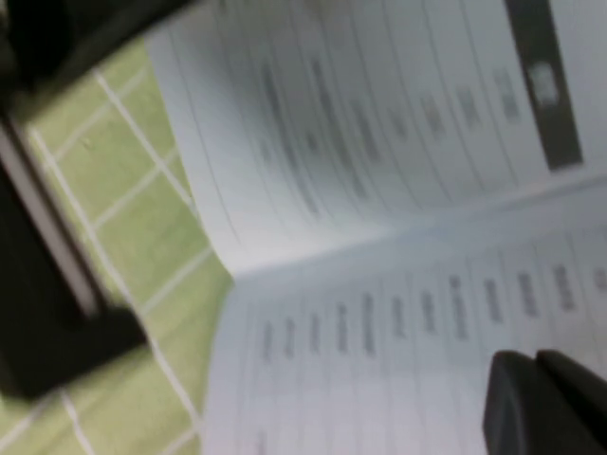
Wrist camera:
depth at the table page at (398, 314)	0.171 metres
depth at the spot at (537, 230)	0.162 metres
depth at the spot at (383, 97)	0.183 metres
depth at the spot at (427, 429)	0.158 metres
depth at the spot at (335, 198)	0.188 metres
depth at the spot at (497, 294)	0.161 metres
